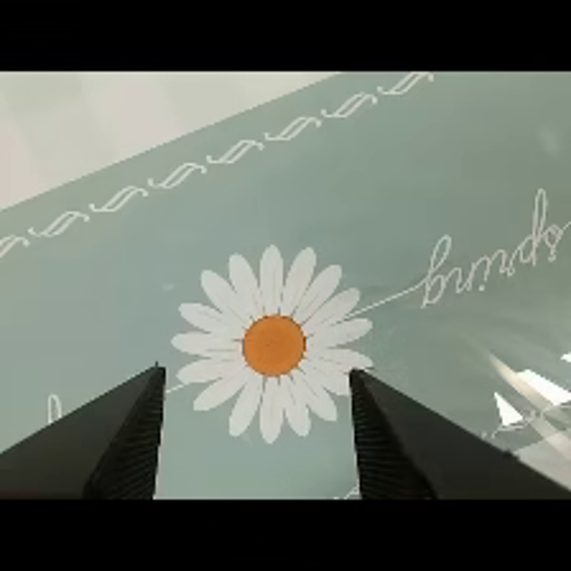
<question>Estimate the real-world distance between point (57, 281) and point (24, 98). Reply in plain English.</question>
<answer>The real-world distance between point (57, 281) and point (24, 98) is approximately 3.8 inches.</answer>
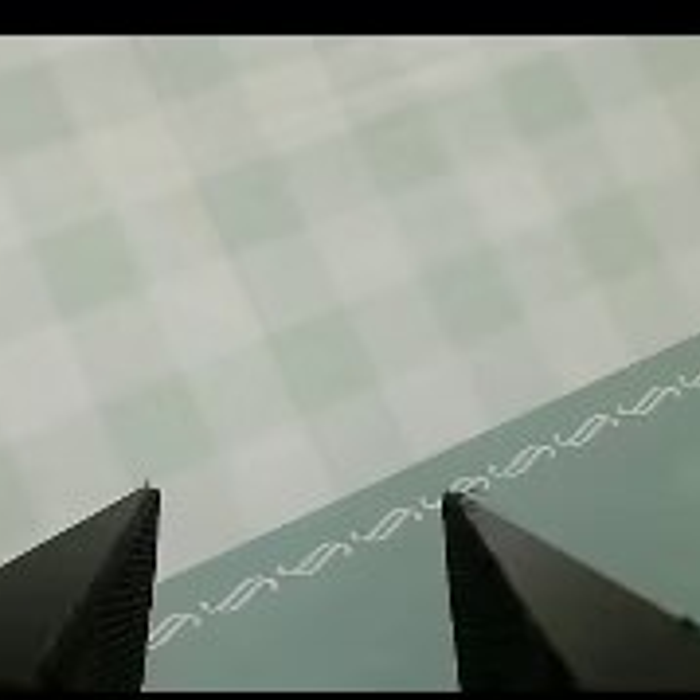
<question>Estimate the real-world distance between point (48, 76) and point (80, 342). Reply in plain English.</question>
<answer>The real-world distance between point (48, 76) and point (80, 342) is approximately 4.9 inches.</answer>
